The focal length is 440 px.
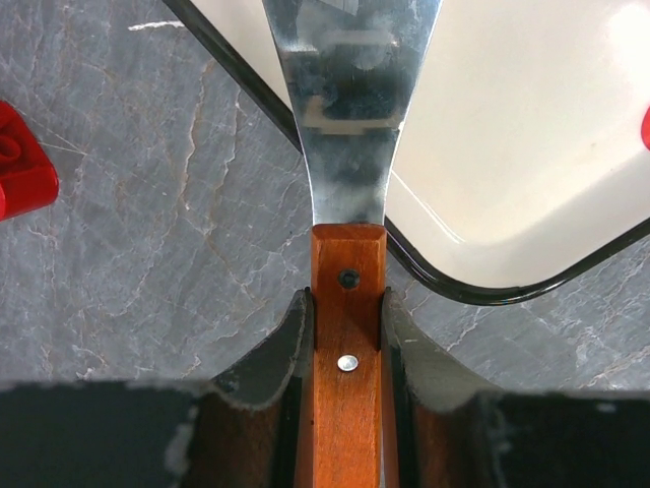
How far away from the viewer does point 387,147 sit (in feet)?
0.413

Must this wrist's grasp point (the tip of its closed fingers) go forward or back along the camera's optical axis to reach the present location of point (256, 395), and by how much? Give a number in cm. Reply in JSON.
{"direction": "back", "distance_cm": 8.1}

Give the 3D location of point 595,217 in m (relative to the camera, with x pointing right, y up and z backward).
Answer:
(0.105, 0.010, -0.162)

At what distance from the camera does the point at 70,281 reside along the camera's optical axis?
292mm

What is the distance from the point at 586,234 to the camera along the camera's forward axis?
6.42 inches

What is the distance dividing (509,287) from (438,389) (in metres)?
0.121

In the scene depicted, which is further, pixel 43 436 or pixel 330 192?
pixel 330 192

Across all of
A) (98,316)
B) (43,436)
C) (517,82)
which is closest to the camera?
(43,436)

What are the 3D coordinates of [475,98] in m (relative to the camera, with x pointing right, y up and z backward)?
(0.059, 0.057, -0.166)

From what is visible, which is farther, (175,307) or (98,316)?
(98,316)

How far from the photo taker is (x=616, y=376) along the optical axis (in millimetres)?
191

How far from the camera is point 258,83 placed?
0.605ft

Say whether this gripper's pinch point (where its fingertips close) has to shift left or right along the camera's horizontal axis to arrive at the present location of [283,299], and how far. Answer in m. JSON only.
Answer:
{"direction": "left", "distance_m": 0.031}

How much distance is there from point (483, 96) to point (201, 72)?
0.415 feet

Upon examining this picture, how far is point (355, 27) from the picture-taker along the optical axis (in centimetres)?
11.5

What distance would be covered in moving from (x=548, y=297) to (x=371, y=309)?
0.328 feet

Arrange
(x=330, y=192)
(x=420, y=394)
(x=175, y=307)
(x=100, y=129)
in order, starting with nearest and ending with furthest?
1. (x=420, y=394)
2. (x=330, y=192)
3. (x=100, y=129)
4. (x=175, y=307)

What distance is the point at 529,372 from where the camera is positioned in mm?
206

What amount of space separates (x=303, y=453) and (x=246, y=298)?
174 millimetres

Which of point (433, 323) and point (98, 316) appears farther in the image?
point (98, 316)

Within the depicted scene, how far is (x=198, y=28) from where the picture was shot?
0.609 feet

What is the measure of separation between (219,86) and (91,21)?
0.071 metres

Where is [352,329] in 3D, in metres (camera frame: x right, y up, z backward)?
(0.009, -0.027, -0.140)

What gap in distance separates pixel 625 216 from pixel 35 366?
391 millimetres

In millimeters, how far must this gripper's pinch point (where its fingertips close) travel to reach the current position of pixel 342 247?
25

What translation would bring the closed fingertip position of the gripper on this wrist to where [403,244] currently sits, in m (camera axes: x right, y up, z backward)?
(0.024, 0.019, -0.038)

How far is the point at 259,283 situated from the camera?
0.789 feet
